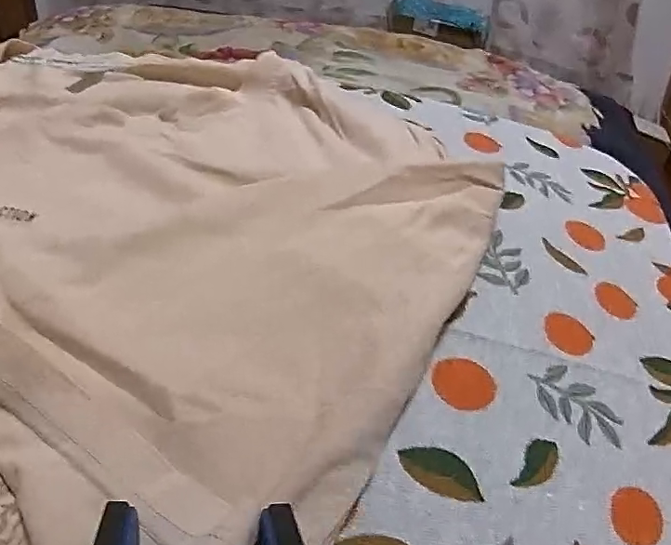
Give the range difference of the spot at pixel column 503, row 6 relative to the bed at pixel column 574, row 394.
161.9 centimetres

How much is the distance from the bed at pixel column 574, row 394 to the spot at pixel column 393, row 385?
7.9 centimetres

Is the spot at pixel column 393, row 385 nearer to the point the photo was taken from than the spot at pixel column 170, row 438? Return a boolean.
False

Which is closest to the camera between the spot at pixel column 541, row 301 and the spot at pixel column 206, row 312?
The spot at pixel column 206, row 312

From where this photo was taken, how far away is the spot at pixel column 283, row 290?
20.4 centimetres

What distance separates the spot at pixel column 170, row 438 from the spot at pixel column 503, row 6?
205.9 centimetres

